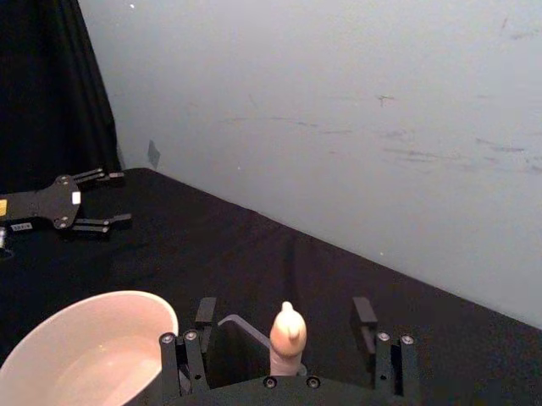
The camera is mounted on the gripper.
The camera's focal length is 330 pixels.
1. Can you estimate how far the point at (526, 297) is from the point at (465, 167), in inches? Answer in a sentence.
The vector from the point at (465, 167) to the point at (526, 297) has a length of 6.0 inches.
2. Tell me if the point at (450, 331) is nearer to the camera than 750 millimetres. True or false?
True.
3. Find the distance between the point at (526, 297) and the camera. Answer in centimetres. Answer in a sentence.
The point at (526, 297) has a depth from the camera of 34.7 centimetres.
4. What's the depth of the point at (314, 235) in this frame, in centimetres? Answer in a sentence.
Relative to the camera, the point at (314, 235) sits at a depth of 53.6 centimetres.
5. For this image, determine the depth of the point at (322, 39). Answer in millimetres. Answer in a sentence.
In camera coordinates, the point at (322, 39) has a depth of 406 millimetres.
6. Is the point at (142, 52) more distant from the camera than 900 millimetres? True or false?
False.
